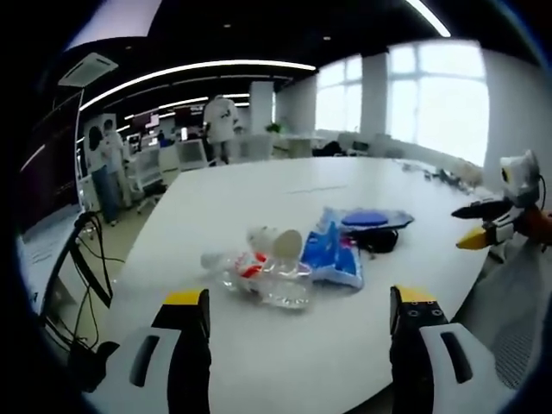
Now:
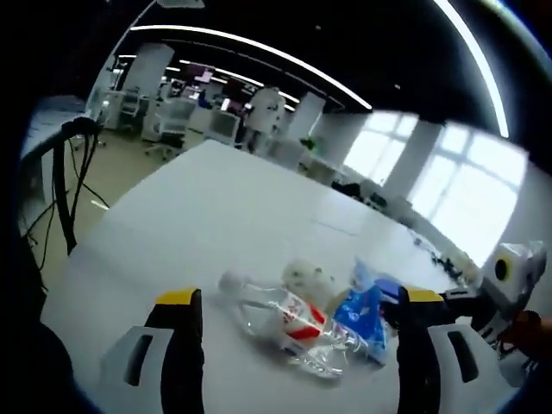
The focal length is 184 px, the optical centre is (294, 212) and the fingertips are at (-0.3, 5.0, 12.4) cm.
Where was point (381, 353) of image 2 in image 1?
[348, 277]
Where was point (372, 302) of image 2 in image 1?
[333, 236]
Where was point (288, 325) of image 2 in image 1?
[239, 270]
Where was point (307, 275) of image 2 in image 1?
[256, 235]
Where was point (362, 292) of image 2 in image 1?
[326, 232]
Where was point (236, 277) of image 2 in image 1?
[211, 255]
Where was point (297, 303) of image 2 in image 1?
[245, 254]
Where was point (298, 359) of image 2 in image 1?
[268, 297]
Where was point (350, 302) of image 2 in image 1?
[317, 243]
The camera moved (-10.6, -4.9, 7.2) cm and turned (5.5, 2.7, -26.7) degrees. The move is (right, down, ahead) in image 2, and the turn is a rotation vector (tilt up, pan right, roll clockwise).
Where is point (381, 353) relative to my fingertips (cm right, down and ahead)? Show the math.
Same point in image 1: (348, 277)
Lens distortion: too large to triangulate
Depth ≈ 17.1 cm
Right of the camera ≈ 11.6 cm
Down from the camera ≈ 18.7 cm
Offset = (right, down, depth) - fingertips = (11.6, 18.7, 17.1) - (-0.3, 5.0, 12.4) = (11.9, 13.7, 4.7) cm
Between the fingers? no
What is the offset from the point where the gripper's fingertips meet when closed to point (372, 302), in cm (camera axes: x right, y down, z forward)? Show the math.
Same point in image 1: (333, 236)
Lens distortion: too large to triangulate
Depth ≈ 25.9 cm
Right of the camera ≈ 12.8 cm
Down from the camera ≈ 14.8 cm
Offset = (right, down, depth) - fingertips = (12.8, 14.8, 25.9) - (-0.3, 5.0, 12.4) = (13.1, 9.8, 13.5) cm
Between the fingers? no
